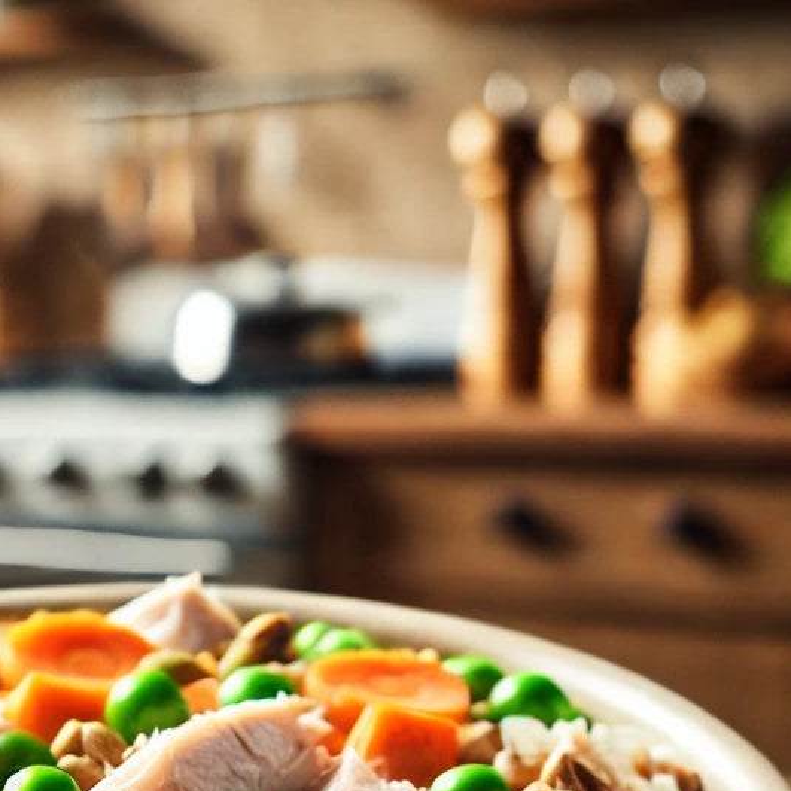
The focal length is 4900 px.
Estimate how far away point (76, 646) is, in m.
0.63
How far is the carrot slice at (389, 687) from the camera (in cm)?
62.6
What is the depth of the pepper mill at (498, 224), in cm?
160.0
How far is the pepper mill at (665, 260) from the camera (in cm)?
156.7
